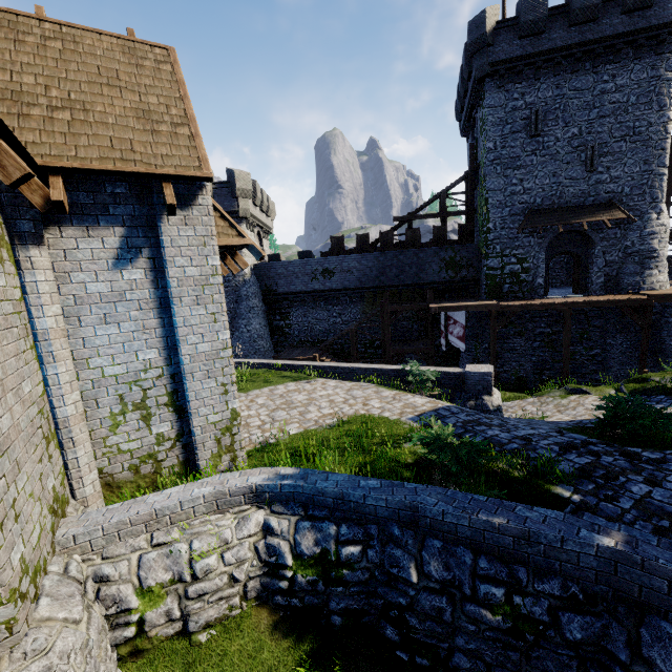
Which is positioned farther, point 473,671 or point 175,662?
point 175,662

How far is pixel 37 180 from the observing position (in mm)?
4902

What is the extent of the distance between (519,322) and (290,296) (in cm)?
1719

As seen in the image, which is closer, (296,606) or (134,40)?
(296,606)

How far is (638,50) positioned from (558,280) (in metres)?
15.3

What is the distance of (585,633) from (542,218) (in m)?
22.7

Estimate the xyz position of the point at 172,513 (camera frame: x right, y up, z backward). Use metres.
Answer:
(-2.61, -2.85, -5.37)

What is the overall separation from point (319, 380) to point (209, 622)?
8.81 meters

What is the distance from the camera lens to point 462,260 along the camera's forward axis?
25109 millimetres

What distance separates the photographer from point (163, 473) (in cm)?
677

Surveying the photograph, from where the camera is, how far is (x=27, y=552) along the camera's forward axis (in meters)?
3.90

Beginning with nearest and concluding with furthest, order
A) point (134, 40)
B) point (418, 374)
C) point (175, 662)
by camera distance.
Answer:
1. point (175, 662)
2. point (134, 40)
3. point (418, 374)

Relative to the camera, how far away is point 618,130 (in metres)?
19.7

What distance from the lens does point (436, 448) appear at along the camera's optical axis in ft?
19.0

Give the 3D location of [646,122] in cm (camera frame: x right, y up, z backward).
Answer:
(1786, 1230, -1934)

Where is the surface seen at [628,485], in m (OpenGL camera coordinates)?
(5.08, -2.60, -5.84)

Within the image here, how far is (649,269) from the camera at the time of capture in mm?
20406

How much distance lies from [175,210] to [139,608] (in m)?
6.10

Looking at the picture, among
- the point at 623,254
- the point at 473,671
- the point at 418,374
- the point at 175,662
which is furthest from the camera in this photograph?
the point at 623,254

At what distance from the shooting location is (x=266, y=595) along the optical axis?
534 centimetres

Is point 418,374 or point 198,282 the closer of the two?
point 198,282

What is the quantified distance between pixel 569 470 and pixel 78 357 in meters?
8.92

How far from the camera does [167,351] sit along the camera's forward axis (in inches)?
258
